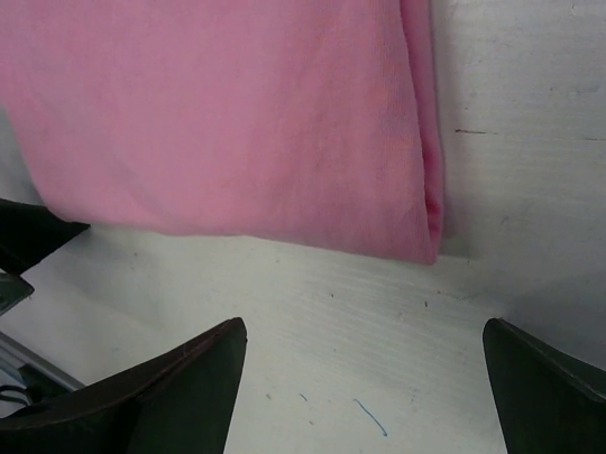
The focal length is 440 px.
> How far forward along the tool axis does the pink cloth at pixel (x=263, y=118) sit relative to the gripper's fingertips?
Something like 0.055 m.
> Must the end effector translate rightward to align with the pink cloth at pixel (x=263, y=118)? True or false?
false
